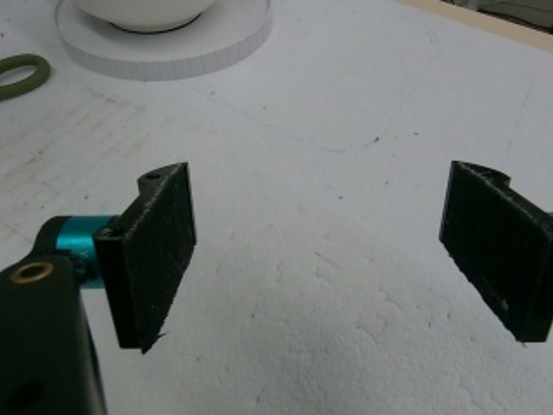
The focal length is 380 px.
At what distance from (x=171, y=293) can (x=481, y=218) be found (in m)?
0.08

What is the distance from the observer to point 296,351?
0.15 m

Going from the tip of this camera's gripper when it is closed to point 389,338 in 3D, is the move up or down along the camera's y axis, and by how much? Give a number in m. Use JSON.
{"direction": "down", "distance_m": 0.049}

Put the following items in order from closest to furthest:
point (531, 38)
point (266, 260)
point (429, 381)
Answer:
point (429, 381) → point (266, 260) → point (531, 38)

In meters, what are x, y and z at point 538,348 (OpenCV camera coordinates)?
(0.111, 0.060, 0.155)

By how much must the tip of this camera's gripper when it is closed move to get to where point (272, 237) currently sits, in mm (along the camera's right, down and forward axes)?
(-14, 9, 75)

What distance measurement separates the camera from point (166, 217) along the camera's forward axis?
0.09m

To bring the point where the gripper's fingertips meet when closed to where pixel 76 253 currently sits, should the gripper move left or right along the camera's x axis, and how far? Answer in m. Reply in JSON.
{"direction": "left", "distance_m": 0.055}

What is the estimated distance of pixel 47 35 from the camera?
0.29 meters

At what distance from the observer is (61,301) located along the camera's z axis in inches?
2.46

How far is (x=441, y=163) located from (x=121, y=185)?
7.14 inches

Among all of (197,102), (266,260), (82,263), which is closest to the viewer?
(82,263)

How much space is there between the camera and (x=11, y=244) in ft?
0.60

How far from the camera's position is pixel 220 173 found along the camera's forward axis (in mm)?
211

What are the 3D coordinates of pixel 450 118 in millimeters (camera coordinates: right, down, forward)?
(113, -58, 240)

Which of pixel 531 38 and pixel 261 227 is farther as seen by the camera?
pixel 531 38

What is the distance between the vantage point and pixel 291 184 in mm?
207

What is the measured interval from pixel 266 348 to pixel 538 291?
0.11 m

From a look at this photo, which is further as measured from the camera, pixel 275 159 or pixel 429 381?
pixel 275 159

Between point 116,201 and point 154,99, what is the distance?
84mm

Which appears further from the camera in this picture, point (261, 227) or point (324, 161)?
point (324, 161)

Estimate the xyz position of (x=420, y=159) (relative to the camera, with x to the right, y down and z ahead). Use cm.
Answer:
(8.5, -2.8, 21.8)

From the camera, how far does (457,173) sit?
10.1cm

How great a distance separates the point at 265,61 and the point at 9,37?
19.8 cm

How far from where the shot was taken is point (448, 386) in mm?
146

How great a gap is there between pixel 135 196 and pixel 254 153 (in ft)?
0.23

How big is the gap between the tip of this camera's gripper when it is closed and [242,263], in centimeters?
7.4
